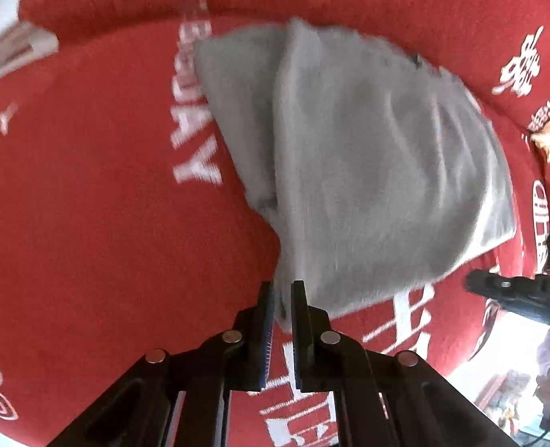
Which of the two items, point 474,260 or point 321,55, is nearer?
point 321,55

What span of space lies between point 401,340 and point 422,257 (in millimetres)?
88

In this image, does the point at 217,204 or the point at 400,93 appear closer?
the point at 217,204

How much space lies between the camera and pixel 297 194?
16.4 cm

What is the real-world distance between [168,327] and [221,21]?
305mm

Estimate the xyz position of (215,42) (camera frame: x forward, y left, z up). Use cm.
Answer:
(19.2, 6.0, 17.6)

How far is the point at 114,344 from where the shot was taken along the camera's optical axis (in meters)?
0.14

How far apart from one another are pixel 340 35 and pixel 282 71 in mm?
129

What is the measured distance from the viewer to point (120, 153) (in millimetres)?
164

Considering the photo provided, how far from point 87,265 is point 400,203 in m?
0.26

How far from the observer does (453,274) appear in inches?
9.42

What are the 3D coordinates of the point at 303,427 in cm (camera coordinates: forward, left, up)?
(17.9, -2.6, -19.6)

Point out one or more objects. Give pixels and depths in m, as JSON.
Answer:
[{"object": "red cover", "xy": [81, 191], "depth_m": 0.153}, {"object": "grey cloth", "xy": [363, 159], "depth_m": 0.193}]

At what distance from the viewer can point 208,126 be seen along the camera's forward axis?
0.18m

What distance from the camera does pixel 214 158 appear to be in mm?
181

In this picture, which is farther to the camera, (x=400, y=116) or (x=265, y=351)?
(x=400, y=116)

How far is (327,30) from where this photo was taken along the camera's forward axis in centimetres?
22.3

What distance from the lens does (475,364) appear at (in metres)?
0.27
